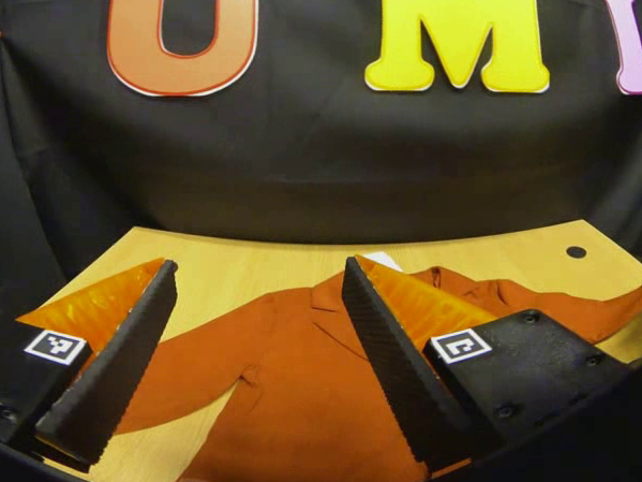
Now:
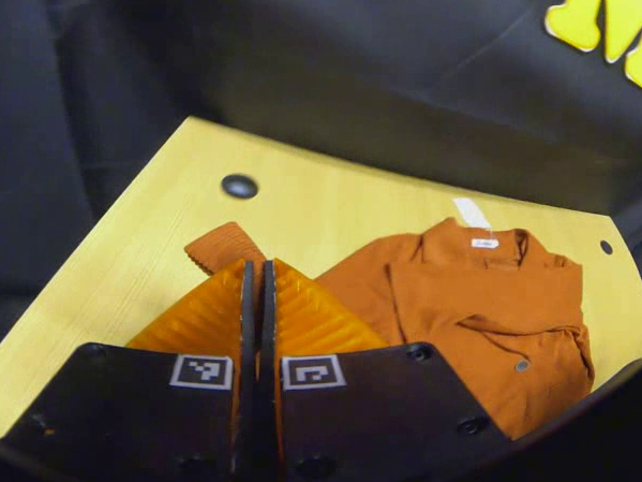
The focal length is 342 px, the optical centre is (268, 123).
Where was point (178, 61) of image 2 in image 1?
[112, 185]
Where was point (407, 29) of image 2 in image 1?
[253, 129]
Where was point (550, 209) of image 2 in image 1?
[491, 238]
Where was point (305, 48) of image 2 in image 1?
[187, 162]
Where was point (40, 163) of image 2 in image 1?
[32, 270]
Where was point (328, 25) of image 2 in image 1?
[195, 141]
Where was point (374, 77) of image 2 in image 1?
[245, 172]
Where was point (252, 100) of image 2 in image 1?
[170, 206]
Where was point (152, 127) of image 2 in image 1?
[111, 237]
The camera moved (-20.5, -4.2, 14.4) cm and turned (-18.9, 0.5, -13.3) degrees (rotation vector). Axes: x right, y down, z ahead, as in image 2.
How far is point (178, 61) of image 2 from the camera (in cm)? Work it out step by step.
Same point in image 1: (112, 185)
Lens distortion: too large to triangulate
Depth by eye ≈ 55.8 cm
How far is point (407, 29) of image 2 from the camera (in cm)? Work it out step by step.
Same point in image 1: (253, 129)
Lens distortion: too large to triangulate
Depth by eye ≈ 43.2 cm
